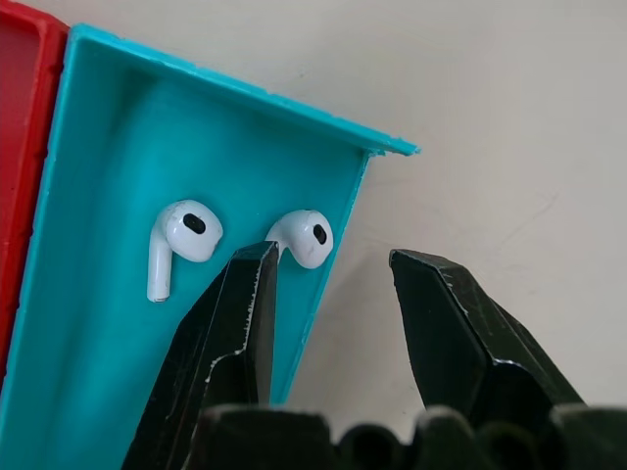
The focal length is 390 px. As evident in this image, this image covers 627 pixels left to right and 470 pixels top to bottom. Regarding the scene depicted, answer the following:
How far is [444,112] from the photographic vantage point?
118 mm

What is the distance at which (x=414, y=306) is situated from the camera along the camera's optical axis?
0.09 meters

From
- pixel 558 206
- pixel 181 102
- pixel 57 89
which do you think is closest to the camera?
pixel 57 89

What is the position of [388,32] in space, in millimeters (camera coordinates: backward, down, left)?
(-110, -58, -23)

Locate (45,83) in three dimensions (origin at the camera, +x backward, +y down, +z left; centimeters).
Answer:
(-7.3, -2.9, 5.0)

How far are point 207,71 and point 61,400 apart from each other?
105 mm

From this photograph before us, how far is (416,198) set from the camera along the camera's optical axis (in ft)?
0.40

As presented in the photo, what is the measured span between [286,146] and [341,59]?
2.9cm

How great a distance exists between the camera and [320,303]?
4.74 inches

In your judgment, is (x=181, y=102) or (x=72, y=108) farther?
(x=181, y=102)

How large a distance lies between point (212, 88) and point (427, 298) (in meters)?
0.07

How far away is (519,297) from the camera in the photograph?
14.2 centimetres

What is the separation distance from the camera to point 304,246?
108 millimetres

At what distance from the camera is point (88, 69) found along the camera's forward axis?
0.08 meters

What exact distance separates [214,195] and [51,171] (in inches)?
1.62

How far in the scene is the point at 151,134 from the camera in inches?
4.01

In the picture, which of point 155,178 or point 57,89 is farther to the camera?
point 155,178
